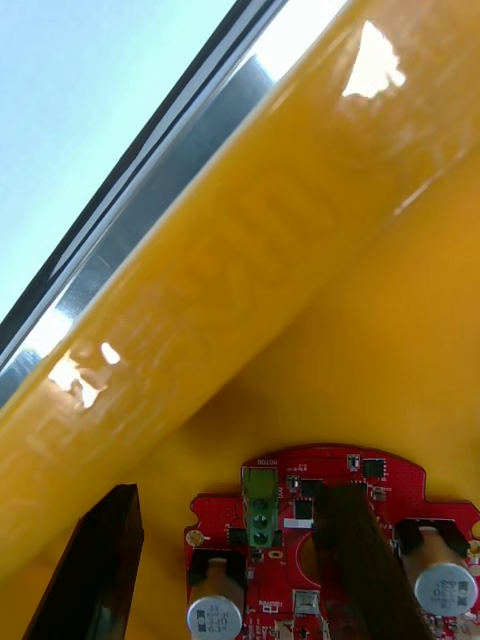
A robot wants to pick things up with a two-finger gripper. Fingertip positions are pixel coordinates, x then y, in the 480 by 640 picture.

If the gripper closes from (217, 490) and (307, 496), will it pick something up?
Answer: Yes

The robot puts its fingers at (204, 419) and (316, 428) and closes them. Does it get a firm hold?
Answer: No

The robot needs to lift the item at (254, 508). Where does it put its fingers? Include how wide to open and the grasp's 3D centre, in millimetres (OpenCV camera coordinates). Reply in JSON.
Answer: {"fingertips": [[209, 490], [315, 495]], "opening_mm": 32, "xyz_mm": [9, 56, 119]}

